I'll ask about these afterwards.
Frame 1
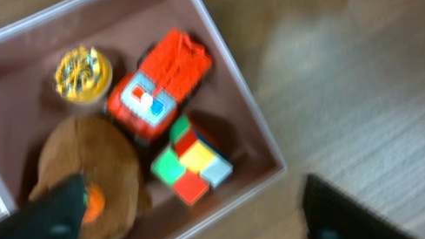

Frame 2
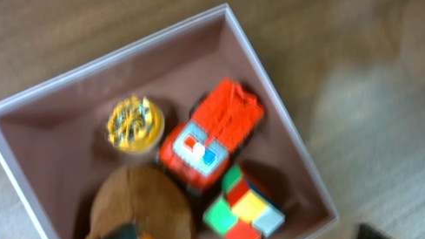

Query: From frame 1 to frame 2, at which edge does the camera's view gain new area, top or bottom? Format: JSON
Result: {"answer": "top"}
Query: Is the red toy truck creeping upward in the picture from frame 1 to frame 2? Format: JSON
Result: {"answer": "no"}
